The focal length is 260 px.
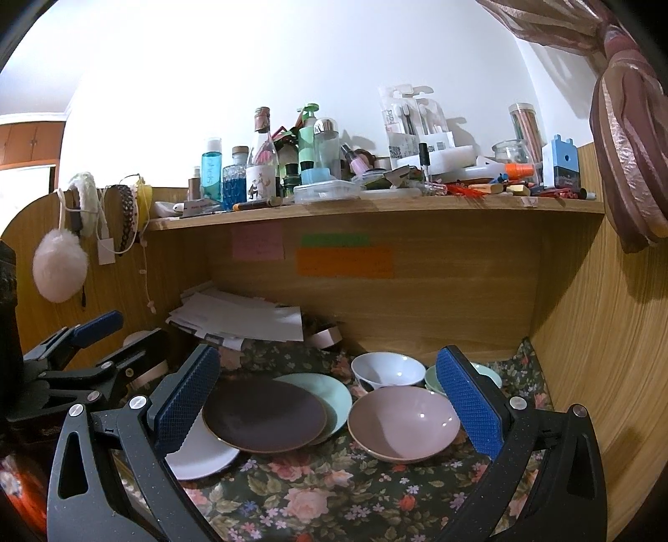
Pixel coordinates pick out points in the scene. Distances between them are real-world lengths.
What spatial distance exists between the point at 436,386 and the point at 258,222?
0.513m

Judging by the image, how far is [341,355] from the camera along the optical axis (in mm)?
503

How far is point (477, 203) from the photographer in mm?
236

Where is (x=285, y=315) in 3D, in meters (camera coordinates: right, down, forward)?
(-0.083, 0.079, 0.513)

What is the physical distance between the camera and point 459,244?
1.460ft

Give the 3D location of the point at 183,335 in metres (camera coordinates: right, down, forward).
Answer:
(-0.335, 0.139, 0.529)

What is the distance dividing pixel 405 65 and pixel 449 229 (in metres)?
0.372

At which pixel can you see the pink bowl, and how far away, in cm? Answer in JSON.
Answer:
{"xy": [402, 423], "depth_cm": 34.4}

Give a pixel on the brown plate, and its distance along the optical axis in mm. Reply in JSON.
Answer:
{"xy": [263, 421], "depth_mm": 358}

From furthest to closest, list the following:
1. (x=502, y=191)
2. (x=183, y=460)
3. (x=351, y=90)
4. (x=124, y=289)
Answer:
(x=351, y=90) > (x=124, y=289) > (x=183, y=460) > (x=502, y=191)

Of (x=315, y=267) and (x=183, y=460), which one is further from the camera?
(x=315, y=267)

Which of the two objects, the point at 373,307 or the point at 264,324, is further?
the point at 373,307

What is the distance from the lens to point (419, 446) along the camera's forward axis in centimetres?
29.6

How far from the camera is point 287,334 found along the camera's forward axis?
459mm

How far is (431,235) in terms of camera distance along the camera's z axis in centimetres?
46.0

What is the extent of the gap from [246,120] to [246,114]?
0.017m

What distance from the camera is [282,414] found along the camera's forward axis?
377mm

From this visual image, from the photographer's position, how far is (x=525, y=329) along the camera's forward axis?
425 millimetres

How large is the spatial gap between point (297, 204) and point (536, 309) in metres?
0.498
